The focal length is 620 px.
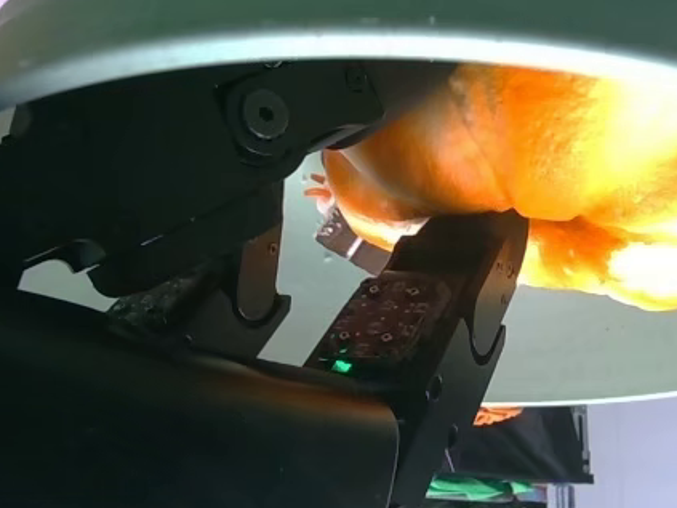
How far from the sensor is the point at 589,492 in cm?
253.2

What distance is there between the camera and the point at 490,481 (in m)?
1.055

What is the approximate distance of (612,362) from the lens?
0.179m

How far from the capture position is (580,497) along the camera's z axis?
257.2 centimetres

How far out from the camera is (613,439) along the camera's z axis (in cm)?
251.5

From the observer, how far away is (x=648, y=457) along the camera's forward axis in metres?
2.321
